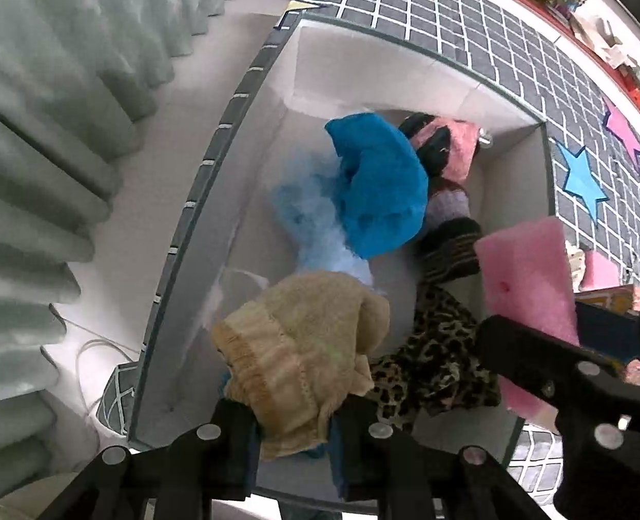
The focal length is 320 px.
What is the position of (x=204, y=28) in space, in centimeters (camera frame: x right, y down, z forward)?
(-40.0, -88.6, 88.9)

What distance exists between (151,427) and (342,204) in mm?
165

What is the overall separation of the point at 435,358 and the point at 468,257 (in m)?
0.071

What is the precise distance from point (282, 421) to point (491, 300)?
0.252 ft

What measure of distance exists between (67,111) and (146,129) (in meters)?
0.360

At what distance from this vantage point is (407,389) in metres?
0.175

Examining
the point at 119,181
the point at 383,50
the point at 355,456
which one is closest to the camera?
the point at 355,456

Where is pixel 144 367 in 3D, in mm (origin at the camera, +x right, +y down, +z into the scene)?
(-74, 45, 113)

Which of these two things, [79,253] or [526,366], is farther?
[79,253]

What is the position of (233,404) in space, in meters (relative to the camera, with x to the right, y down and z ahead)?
(-0.025, 0.043, 0.084)

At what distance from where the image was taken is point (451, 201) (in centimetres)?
20.9

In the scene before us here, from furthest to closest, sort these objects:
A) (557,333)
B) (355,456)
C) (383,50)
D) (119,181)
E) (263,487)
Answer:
(119,181) > (383,50) > (263,487) > (557,333) > (355,456)

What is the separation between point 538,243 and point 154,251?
32.68 inches

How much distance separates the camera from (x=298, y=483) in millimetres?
127

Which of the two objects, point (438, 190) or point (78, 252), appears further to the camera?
point (78, 252)

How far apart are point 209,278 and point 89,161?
0.684 m

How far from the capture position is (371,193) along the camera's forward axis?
175 mm

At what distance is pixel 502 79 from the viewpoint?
31.5 centimetres

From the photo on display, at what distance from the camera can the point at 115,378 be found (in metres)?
0.243

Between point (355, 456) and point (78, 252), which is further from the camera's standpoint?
point (78, 252)

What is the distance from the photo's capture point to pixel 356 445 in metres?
0.072

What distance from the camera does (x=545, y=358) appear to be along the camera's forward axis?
0.069 metres

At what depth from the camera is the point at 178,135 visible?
0.821 meters
